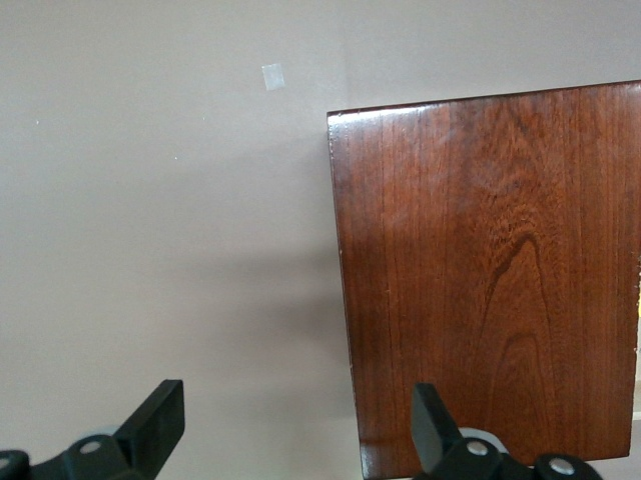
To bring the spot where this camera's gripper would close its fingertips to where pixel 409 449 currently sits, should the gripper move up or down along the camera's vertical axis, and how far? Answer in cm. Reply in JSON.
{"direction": "down", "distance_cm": 13.2}

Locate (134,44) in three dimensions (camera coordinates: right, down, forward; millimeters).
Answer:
(-239, -253, 487)

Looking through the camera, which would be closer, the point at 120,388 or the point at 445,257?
the point at 445,257

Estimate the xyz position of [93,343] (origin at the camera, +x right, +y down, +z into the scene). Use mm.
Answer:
(-339, 147, 568)

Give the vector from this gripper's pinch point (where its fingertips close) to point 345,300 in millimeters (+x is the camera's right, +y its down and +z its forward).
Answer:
(29, -14, 170)

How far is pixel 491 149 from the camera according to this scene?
30.8 centimetres

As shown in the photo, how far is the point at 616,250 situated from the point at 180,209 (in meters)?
0.49

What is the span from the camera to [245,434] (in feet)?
1.96

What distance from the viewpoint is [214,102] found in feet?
1.65

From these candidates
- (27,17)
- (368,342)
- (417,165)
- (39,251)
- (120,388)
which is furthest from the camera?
(120,388)

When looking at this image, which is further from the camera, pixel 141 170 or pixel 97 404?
pixel 97 404

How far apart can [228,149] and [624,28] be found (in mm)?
523

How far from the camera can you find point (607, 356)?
347 mm

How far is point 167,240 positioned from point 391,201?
35.1 cm

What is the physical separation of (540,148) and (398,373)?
22.4cm

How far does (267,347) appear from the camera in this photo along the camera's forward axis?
0.57 meters

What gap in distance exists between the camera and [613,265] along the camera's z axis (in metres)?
0.33

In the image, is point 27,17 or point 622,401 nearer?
point 622,401

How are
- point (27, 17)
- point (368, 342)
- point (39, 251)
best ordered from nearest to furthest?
point (368, 342) < point (27, 17) < point (39, 251)

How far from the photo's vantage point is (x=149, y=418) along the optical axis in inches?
4.80

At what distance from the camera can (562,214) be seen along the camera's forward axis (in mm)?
319

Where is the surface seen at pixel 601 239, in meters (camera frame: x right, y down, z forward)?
(0.234, -0.004, 0.324)

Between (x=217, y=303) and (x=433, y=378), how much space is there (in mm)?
326

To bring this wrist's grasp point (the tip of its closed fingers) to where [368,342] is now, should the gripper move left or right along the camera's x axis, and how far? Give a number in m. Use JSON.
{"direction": "right", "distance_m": 0.049}

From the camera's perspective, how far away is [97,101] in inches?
19.70

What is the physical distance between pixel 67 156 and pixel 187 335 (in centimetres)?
29.4

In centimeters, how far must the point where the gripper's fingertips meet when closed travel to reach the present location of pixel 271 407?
46.8
